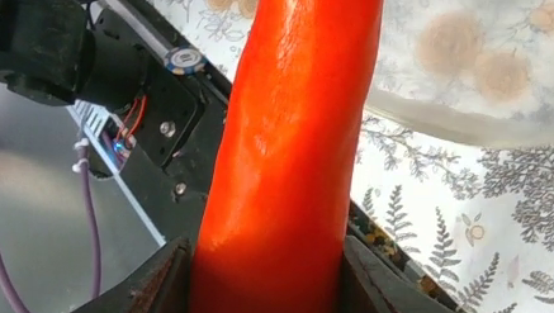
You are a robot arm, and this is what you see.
Out of the spot at (197, 9) and the spot at (515, 140), which one is the farther away?
Answer:
the spot at (197, 9)
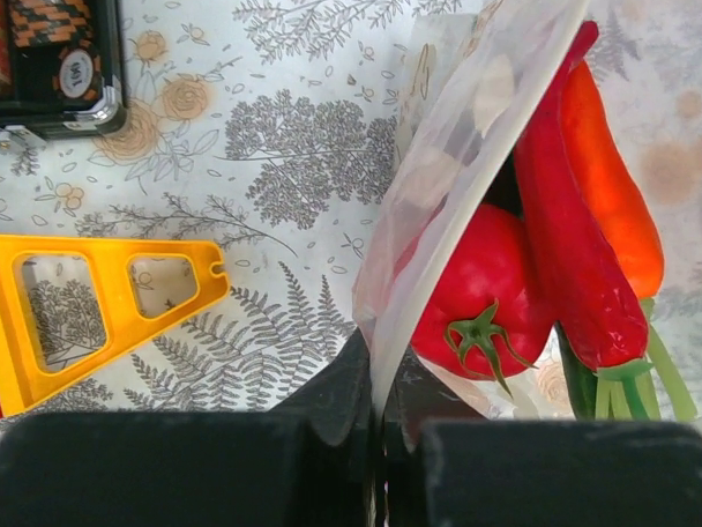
Out of the spot at (224, 205) and the spot at (553, 304), which one is the farther away?
Answer:
the spot at (224, 205)
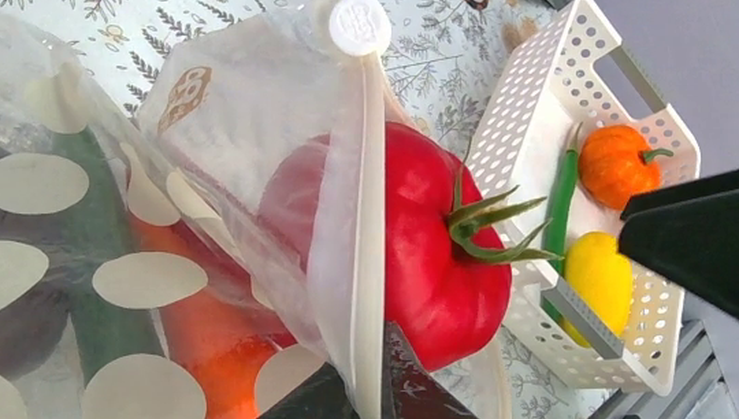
Out of the spot at (32, 201) and the spot at (401, 237), which one is the farther away?
Answer:
the spot at (32, 201)
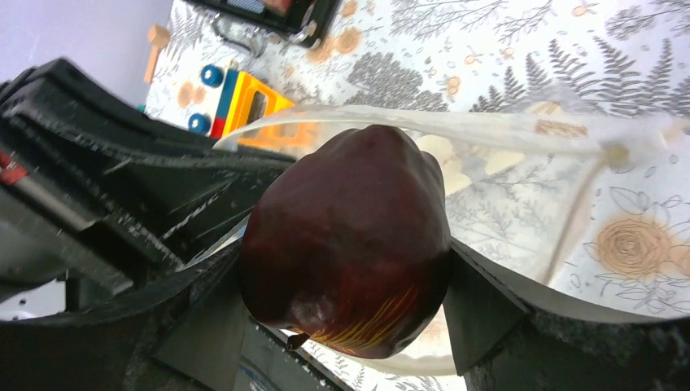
Out of the spot at (556, 58) and the spot at (37, 183), which one is the farther away?
Answer:
the spot at (556, 58)
